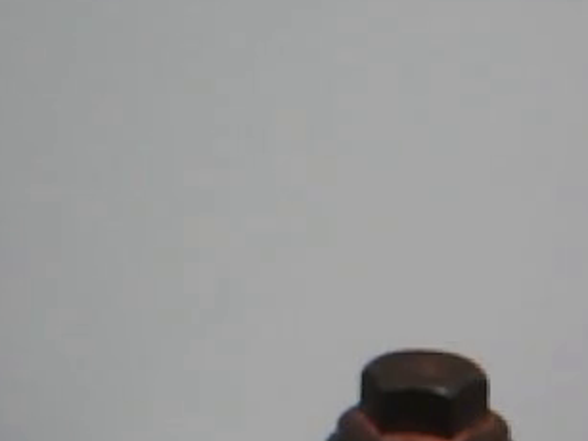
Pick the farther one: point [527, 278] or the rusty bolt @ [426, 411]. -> Point [527, 278]
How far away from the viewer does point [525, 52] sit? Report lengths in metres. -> 0.644 m
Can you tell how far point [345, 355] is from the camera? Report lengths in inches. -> 28.9 in
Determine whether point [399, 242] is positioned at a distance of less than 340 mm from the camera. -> Nope
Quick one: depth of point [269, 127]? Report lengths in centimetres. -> 74.9 cm
